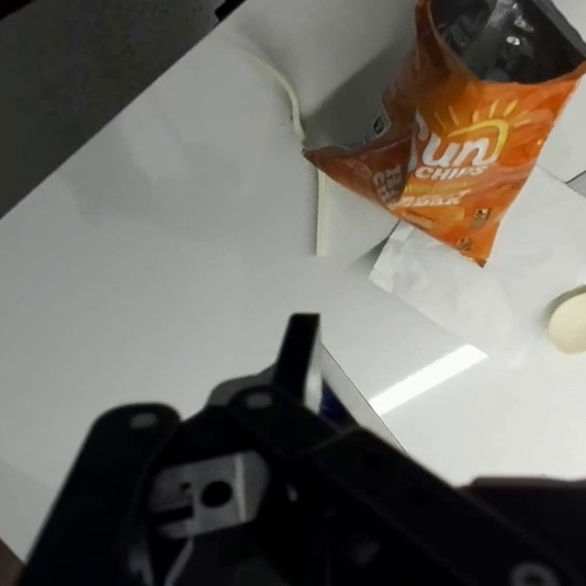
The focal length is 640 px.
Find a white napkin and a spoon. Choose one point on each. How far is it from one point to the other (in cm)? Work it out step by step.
White napkin: pixel (488, 301), depth ≈ 42.4 cm
Spoon: pixel (585, 312), depth ≈ 41.2 cm
Gap in the image plane ≈ 6.0 cm
Depth gap = 42.4 - 41.2 = 1.2 cm
Distance = √(gap in the image plane² + depth gap²) = √(6.0² + 1.2²) = 6.1 cm
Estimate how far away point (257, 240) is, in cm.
44.3
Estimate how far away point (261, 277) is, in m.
0.452
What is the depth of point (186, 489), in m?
0.110
